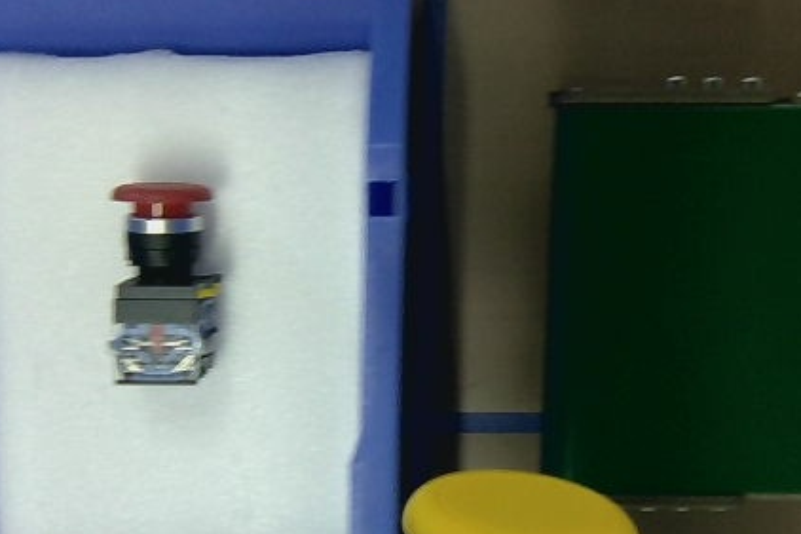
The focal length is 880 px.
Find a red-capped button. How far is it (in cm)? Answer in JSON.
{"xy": [158, 200], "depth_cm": 33.2}
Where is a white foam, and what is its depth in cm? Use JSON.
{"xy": [164, 514], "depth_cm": 38.7}
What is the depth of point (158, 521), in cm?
38.7
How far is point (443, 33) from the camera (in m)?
0.389
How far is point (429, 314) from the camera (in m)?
0.408
